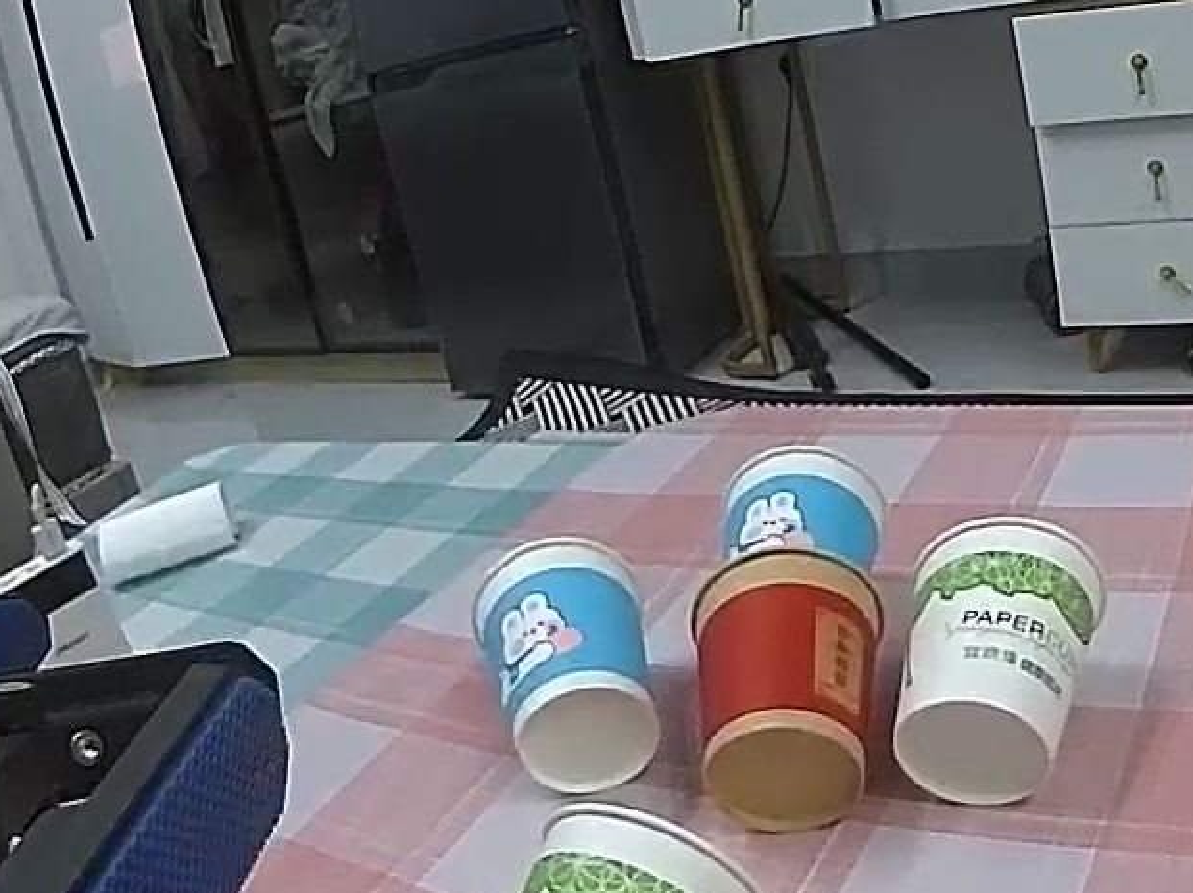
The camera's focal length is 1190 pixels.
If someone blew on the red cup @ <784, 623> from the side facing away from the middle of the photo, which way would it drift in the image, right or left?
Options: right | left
left
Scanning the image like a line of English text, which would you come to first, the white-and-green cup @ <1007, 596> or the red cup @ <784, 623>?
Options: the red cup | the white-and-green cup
the red cup
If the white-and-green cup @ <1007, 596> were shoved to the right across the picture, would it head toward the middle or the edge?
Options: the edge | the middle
the edge
